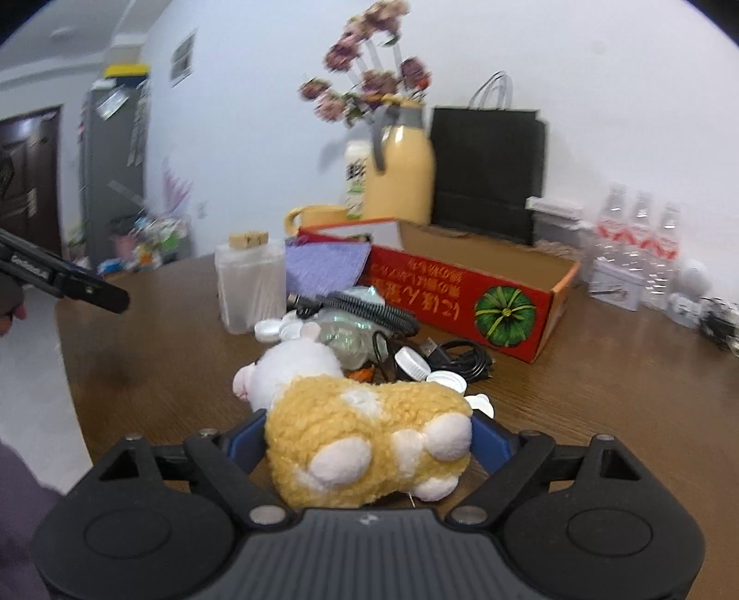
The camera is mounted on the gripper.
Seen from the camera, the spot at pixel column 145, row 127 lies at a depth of 77.0 in.
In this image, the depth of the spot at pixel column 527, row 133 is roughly 20.4 in.
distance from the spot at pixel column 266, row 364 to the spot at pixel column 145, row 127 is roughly 119.8 in
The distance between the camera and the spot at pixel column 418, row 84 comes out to 20.4 in.
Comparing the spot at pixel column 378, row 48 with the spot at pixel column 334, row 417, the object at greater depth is the spot at pixel column 378, row 48.
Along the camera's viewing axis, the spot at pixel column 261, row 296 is 12.0 in out.
